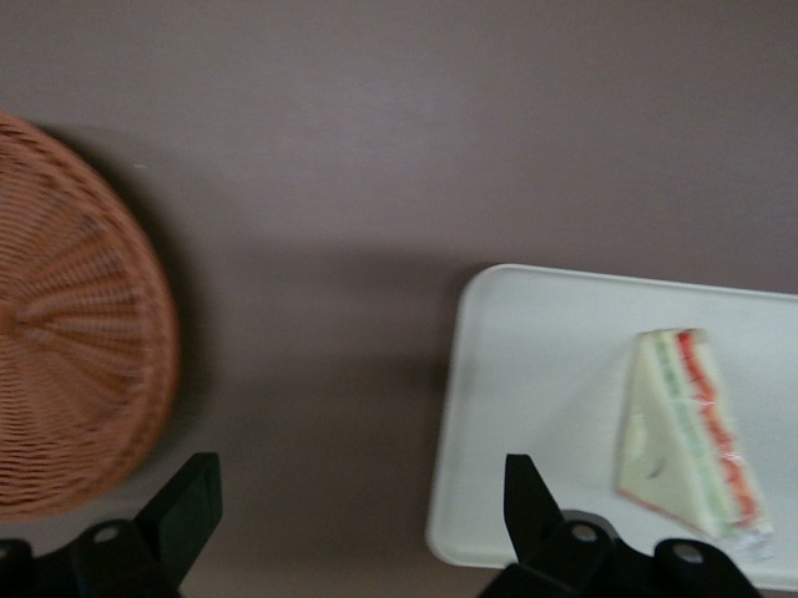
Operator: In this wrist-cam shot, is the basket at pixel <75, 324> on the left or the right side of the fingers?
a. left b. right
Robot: a
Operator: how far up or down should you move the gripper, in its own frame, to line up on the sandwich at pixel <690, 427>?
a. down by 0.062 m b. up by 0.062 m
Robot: a
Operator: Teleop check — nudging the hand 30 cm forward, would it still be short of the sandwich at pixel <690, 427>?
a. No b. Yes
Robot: a
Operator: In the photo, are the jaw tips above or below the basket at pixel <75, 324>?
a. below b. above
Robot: a
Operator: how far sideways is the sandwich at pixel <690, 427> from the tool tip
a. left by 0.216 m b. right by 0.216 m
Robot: b
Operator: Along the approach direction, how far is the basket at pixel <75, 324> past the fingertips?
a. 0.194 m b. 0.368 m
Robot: a
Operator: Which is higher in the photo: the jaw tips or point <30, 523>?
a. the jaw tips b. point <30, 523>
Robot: a
